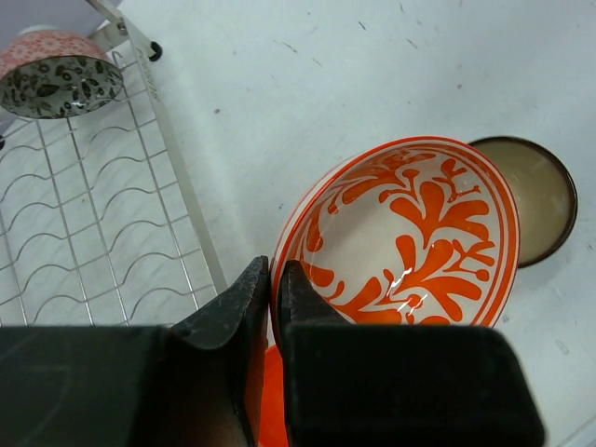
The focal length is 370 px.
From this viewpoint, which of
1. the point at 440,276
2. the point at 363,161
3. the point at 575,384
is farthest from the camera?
the point at 575,384

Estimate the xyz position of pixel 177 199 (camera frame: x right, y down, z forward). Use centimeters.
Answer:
(-11.8, -2.8, 37.9)

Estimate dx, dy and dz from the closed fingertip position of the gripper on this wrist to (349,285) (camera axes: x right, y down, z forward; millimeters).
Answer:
(35, 13, 36)

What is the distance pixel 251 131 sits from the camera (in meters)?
0.421

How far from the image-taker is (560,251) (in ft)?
1.109

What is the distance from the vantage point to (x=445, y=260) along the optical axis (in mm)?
182

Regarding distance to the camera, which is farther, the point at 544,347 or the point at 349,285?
the point at 544,347

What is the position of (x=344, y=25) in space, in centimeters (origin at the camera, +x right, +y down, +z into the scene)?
(6.0, -22.6, 40.8)

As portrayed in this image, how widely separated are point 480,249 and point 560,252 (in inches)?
9.21

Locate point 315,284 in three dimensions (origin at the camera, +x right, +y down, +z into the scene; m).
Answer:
(0.012, 0.028, 0.177)

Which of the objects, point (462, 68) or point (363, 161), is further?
point (462, 68)

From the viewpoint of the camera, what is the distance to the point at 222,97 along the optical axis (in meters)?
0.433

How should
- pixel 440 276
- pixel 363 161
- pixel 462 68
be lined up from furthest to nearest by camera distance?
1. pixel 462 68
2. pixel 440 276
3. pixel 363 161

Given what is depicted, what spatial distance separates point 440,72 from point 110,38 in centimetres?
36.8

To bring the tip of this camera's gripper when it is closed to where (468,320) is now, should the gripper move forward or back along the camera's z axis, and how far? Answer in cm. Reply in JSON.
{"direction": "forward", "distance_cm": 2.5}

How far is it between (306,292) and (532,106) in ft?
1.210

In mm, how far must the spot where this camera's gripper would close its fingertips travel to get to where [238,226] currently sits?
270

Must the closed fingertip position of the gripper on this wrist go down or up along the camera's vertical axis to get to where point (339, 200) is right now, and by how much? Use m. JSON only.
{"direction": "up", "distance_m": 0.029}

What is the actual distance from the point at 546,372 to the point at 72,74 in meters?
0.576

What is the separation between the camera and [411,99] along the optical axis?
38.3 centimetres

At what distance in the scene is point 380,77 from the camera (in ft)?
1.290

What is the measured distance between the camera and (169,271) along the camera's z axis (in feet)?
1.236

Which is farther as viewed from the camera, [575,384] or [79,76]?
[79,76]

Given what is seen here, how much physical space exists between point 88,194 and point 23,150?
0.375ft

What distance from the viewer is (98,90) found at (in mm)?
419

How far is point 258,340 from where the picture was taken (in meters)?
0.096

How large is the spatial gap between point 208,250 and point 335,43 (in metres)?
0.269
